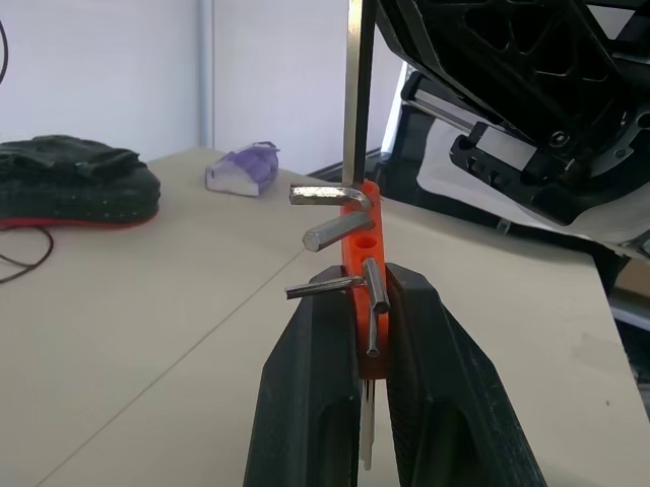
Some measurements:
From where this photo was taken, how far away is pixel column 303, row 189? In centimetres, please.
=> Close to 8.3 cm.
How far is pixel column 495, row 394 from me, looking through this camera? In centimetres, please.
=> I'd estimate 6.2 cm.
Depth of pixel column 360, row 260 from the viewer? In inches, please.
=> That's 3.3 in.
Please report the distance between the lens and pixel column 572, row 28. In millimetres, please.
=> Pixel column 572, row 28 sits about 77 mm away.
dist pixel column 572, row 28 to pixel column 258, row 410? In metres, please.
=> Estimated: 0.090 m.
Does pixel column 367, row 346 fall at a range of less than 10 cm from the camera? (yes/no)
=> yes
